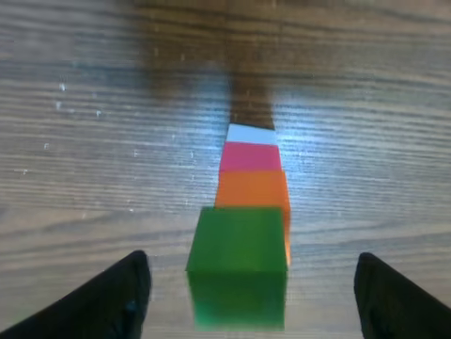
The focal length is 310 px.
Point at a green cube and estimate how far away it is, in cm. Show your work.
Pixel: (237, 268)
Edges: (186, 268), (287, 268)
Apparent span = 287 - 186 = 101 px
Physical span ≈ 2.6 cm
Distance from the camera = focal length * physical span / apparent span = 310 * 2.6 / 101 = 8.0 cm
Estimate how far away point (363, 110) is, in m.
0.164
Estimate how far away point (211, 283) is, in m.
0.081
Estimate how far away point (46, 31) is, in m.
0.145
